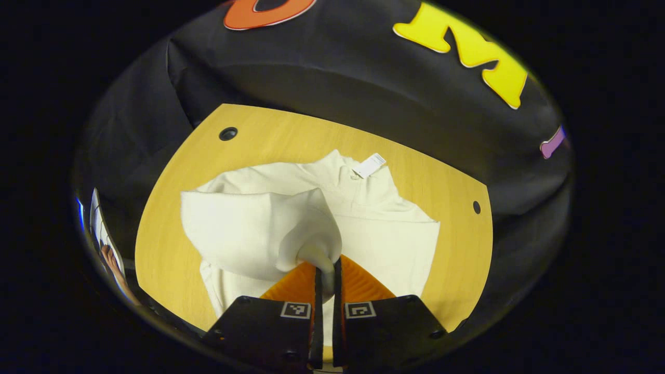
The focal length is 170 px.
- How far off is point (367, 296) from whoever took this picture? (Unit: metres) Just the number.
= 0.079
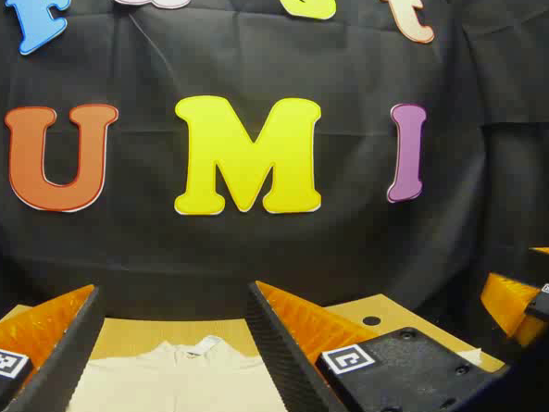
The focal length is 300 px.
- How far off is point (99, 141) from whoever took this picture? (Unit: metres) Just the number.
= 0.559
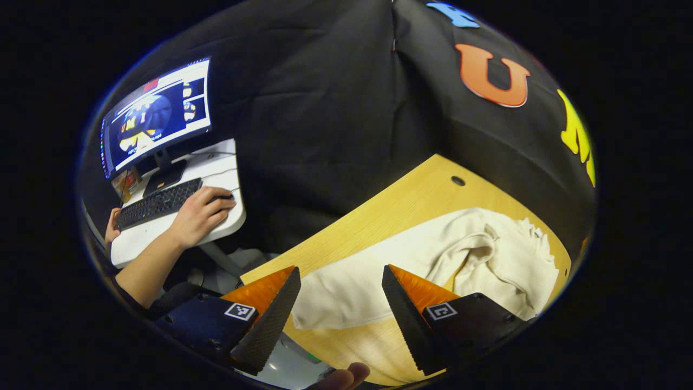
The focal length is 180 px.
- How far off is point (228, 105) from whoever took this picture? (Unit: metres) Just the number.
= 0.389
